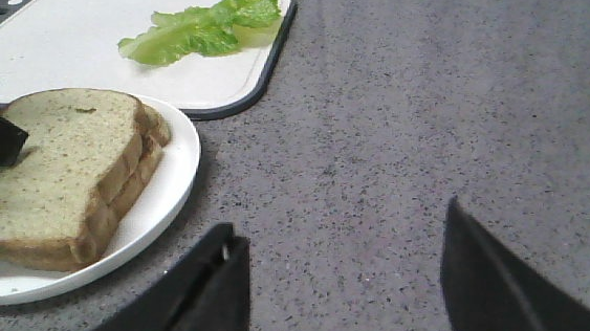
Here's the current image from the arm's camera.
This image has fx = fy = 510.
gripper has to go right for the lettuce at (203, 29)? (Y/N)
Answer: N
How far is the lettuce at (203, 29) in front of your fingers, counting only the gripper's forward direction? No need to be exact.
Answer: 15 in
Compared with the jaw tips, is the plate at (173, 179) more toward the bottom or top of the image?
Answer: top
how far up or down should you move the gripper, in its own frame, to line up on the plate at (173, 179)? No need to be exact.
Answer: 4 in down
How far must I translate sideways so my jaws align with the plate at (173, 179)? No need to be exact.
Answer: 4 in to the left
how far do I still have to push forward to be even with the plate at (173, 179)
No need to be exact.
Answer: 8 in
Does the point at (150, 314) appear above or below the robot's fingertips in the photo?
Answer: below
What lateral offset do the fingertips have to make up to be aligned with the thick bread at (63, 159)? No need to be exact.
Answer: 7 in to the left
